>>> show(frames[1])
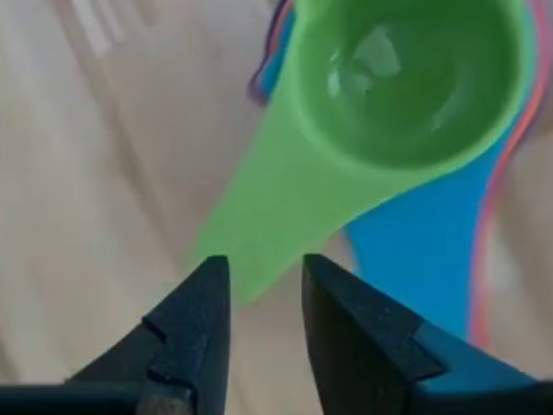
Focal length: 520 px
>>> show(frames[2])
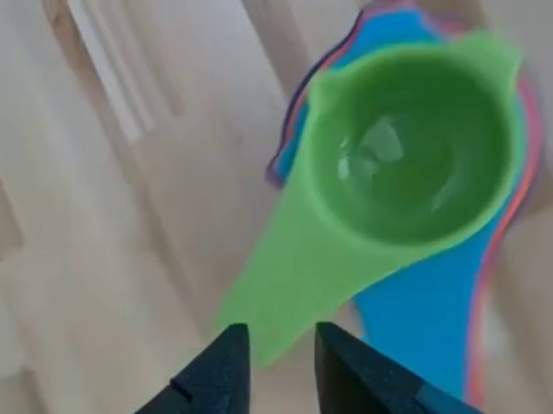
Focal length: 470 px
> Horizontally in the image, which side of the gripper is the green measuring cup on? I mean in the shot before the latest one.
Right
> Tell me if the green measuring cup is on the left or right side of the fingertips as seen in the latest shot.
Right
